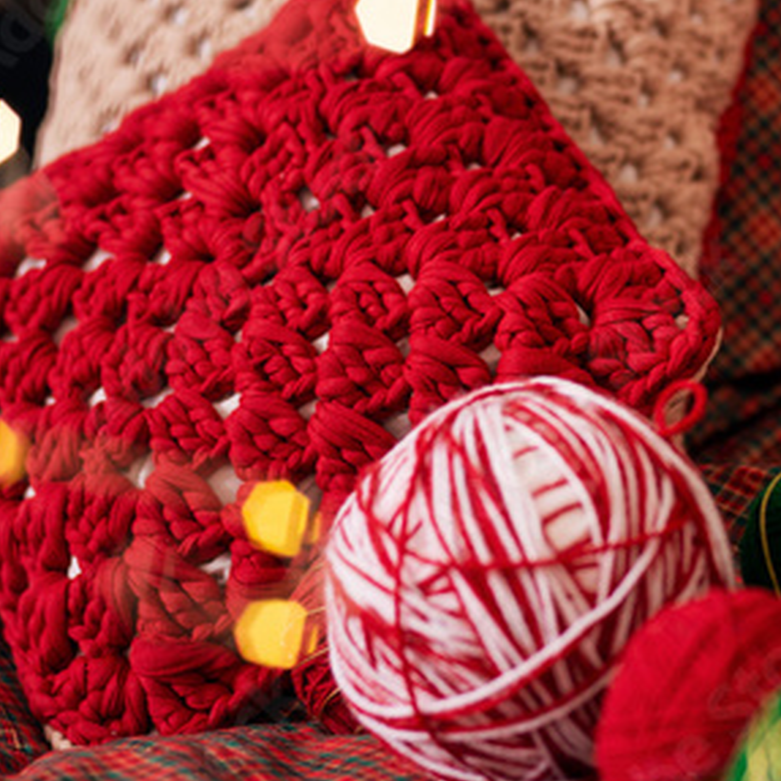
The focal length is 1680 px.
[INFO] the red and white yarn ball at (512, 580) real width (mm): 137
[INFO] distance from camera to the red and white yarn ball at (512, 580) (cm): 55
